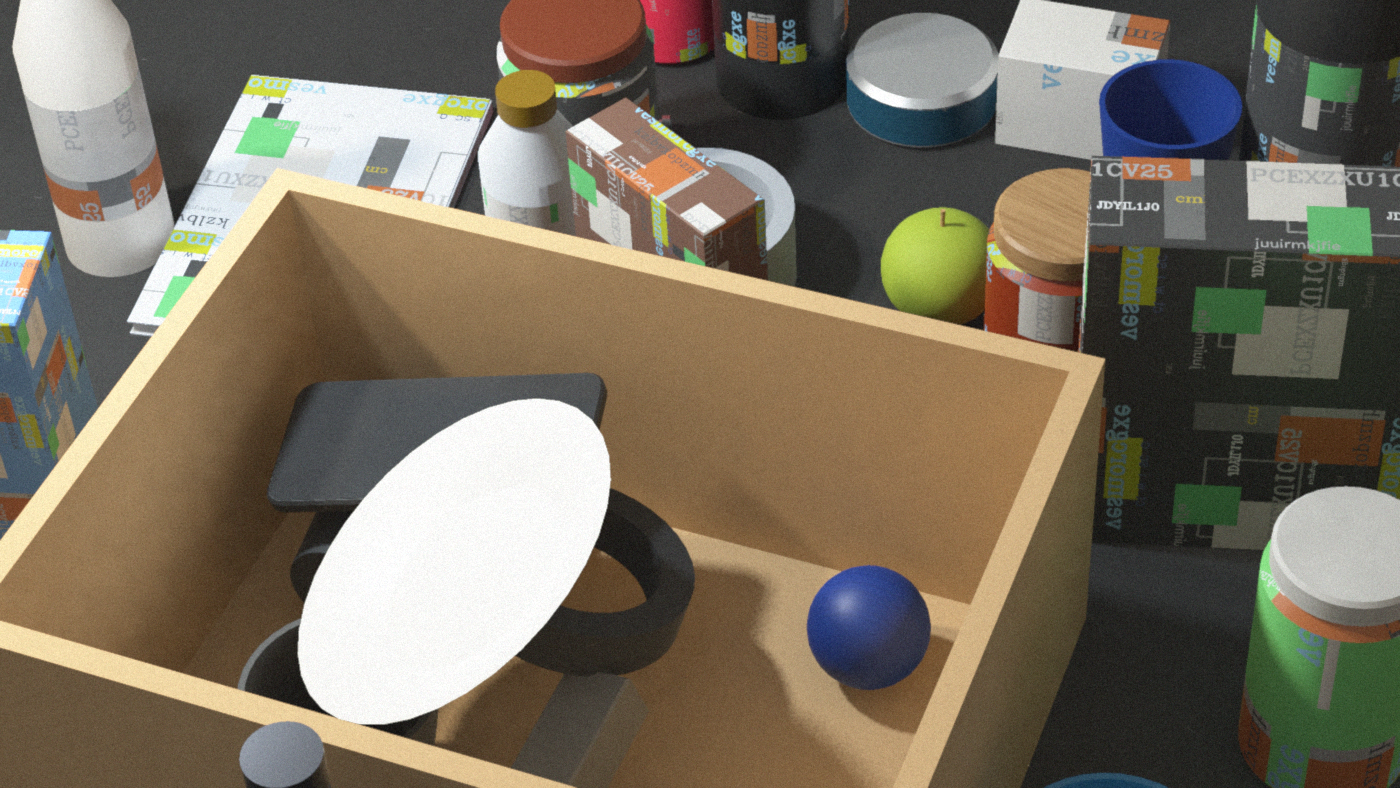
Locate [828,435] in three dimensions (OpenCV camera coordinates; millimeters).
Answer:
(59, 19, 1334)

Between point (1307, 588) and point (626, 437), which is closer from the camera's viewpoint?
point (1307, 588)

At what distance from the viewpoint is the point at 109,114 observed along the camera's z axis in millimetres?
1502

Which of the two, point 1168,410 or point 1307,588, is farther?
point 1168,410

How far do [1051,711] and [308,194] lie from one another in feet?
1.37

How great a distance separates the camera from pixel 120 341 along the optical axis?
1.54 m

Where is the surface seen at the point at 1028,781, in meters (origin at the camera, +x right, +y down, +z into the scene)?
(0.147, 0.173, 1.306)

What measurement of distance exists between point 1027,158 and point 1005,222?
0.22 metres

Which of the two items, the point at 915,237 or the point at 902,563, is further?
the point at 915,237

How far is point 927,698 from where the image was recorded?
4.392ft

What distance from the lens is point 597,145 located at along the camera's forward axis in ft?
4.48

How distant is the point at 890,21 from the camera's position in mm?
1646

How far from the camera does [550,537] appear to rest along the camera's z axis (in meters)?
1.24

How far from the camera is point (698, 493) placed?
139.6cm

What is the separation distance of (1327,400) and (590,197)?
0.36m

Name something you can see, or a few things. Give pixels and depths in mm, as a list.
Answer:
- ball [868,627]: 1305 mm
- plate [454,561]: 1272 mm

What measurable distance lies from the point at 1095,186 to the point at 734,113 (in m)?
0.39

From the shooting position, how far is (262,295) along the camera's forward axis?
4.450ft
